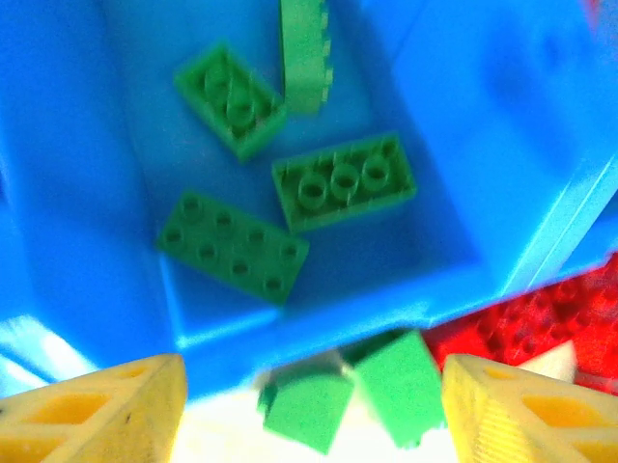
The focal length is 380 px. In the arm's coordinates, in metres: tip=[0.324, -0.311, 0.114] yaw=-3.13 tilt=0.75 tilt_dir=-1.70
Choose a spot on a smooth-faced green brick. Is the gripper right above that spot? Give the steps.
Smooth-faced green brick: pixel (303, 409)
Where the gripper would land: (298, 341)
Gap right in the image ≈ 0.005 m
Gap up in the image ≈ -0.028 m
Image right, in the arm's axes = (cos(yaw), sin(yaw)) = (cos(-3.13), sin(-3.13)) = (-1.000, -0.012)
Image up, in the arm's axes = (-sin(yaw), cos(yaw)) = (0.012, -1.000)
Move = gap right × image right + gap up × image up = 0.005 × (-1.000, -0.012) + (-0.028) × (0.012, -1.000) = (-0.005, 0.028) m
Goal = tip + move = (0.324, -0.311) + (-0.005, 0.028) = (0.319, -0.283) m
Distance to move = √((-0.005)² + 0.028²) = 0.028 m
Lined up (within 0.02 m)? 0.028 ≥ 0.02, so no
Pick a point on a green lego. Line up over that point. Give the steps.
Green lego: pixel (331, 185)
Where the gripper would land: (298, 341)
Gap right in the image ≈ 0.017 m
Gap up in the image ≈ 0.071 m
Image right, in the arm's axes = (cos(yaw), sin(yaw)) = (cos(-3.13), sin(-3.13)) = (-1.000, -0.012)
Image up, in the arm's axes = (-sin(yaw), cos(yaw)) = (0.012, -1.000)
Move = gap right × image right + gap up × image up = 0.017 × (-1.000, -0.012) + 0.071 × (0.012, -1.000) = (-0.016, -0.071) m
Goal = tip + move = (0.324, -0.311) + (-0.016, -0.071) = (0.308, -0.382) m
Distance to move = √((-0.016)² + (-0.071)²) = 0.073 m
Lined up to begin with (within 0.02 m)? 0.073 ≥ 0.02, so no
